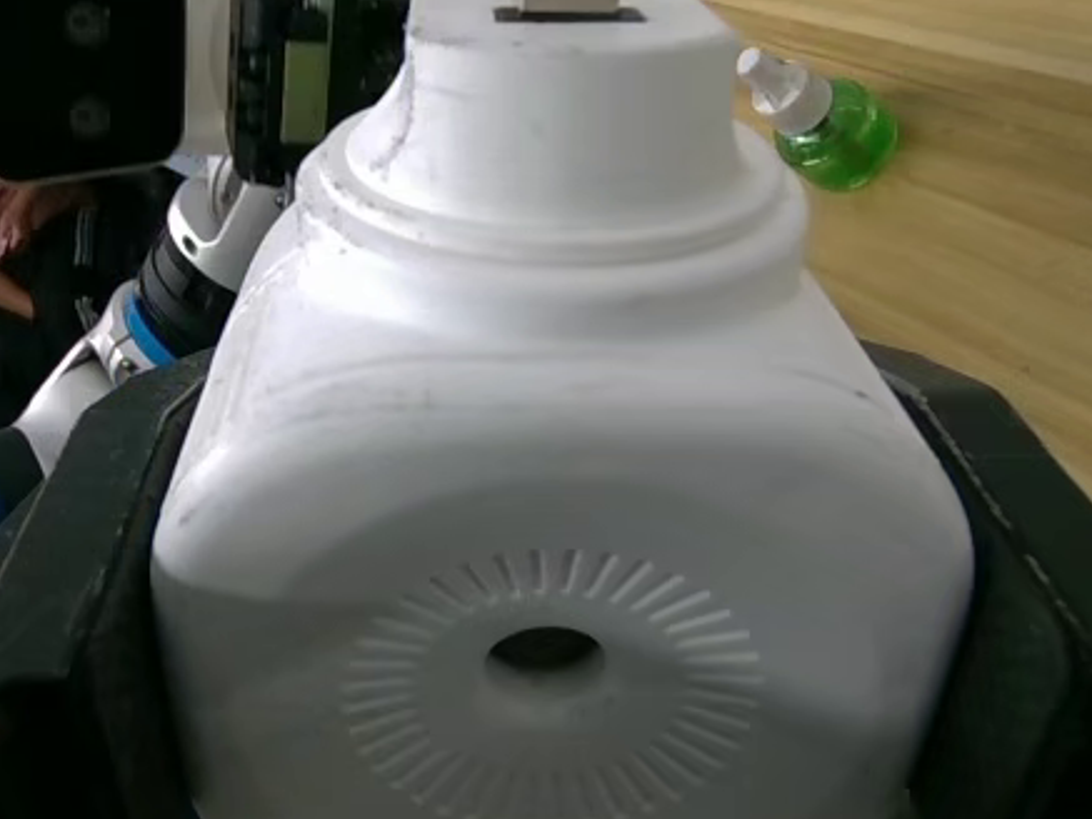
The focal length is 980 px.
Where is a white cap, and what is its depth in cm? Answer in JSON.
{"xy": [793, 96], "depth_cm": 40.8}
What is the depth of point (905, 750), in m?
0.069
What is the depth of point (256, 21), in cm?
18.0
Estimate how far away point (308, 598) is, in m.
0.063
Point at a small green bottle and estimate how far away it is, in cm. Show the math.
Position in the image: (833, 126)
Endpoints: (753, 106), (891, 151)
Size in the image = √((891 - 753)² + (151 - 106)²) = 145 px
Physical size ≈ 6.3 cm
Depth = focal length · physical size / size in the image = 980 · 6.3 / 145 = 42.6 cm
